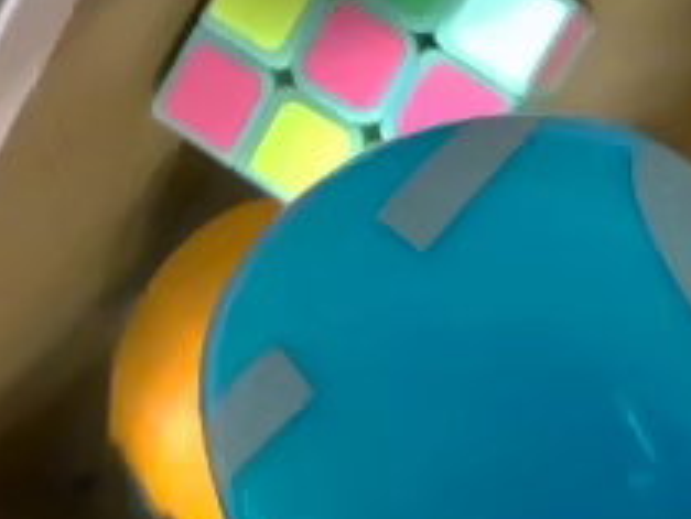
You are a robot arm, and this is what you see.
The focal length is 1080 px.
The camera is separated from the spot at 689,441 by 66mm.
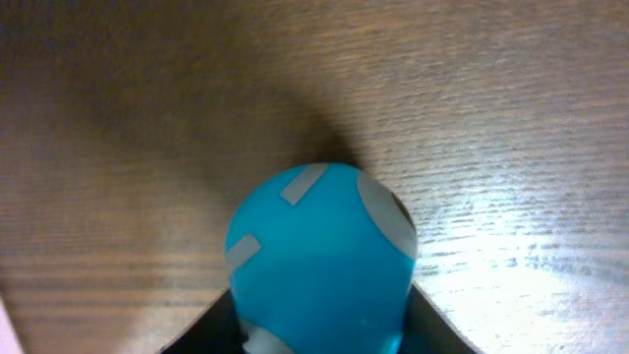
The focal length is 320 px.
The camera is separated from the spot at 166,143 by 115mm.
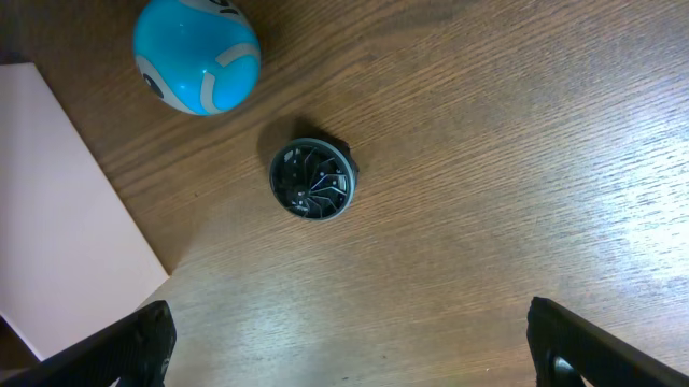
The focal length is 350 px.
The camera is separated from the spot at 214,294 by 298mm.
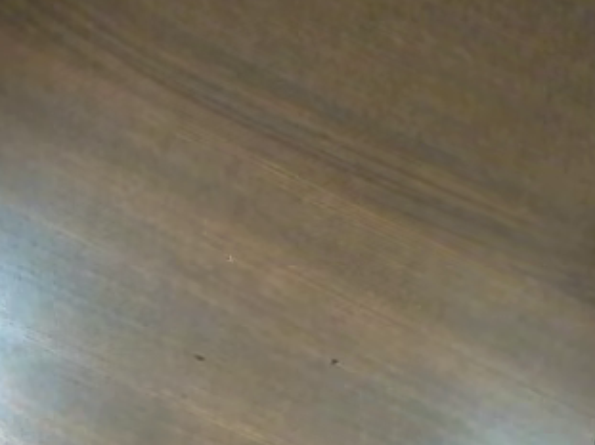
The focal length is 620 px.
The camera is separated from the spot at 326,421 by 389mm.
